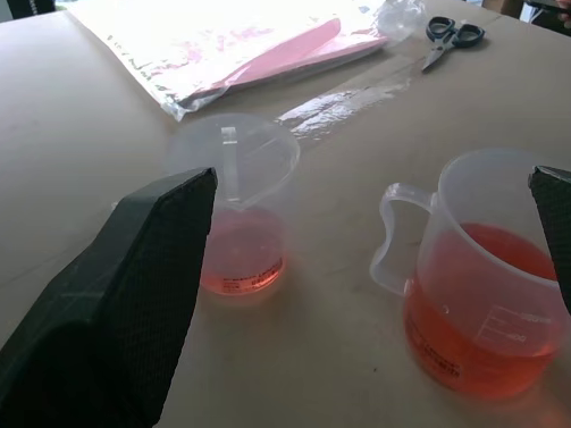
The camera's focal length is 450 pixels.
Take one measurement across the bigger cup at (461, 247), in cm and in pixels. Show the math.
Real size ≈ 12.0 cm
Opposite edges: (447, 164), (488, 398)
Size in the image = √((488 − 447)² + (398 − 164)²) = 238 px
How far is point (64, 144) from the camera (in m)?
0.371
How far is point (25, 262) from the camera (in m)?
0.276
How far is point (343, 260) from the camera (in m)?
0.296
